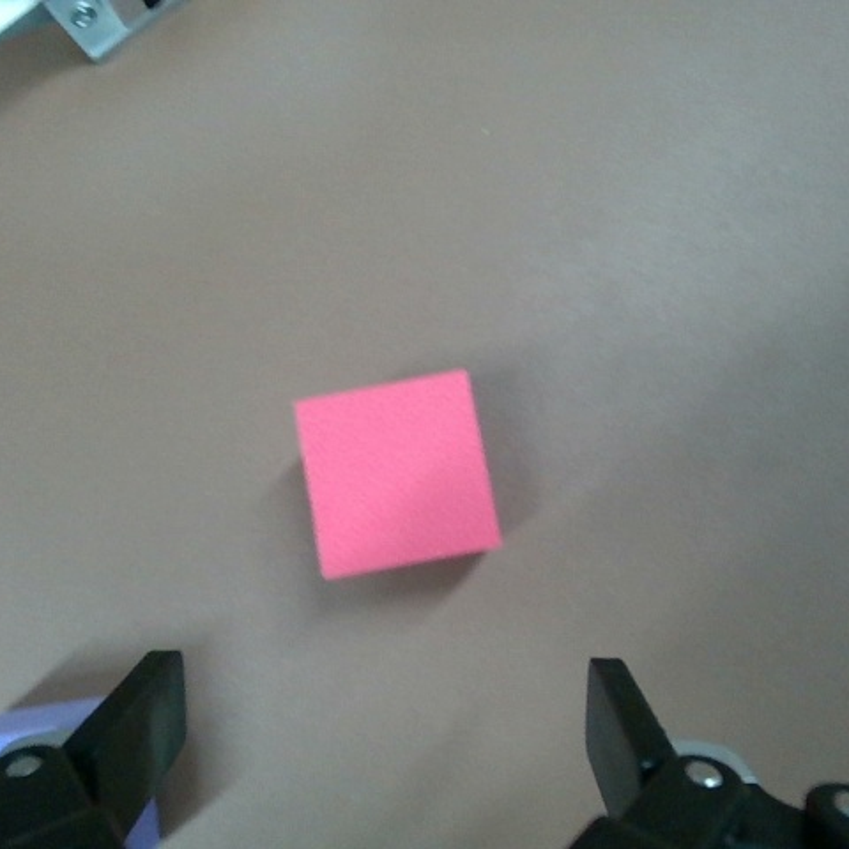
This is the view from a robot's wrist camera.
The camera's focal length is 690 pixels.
Question: How far am I from the pale pink block near (398, 485), measured at the fingertips?
(A) 4.0 centimetres
(B) 7.2 centimetres
(C) 2.2 centimetres
Answer: (B) 7.2 centimetres

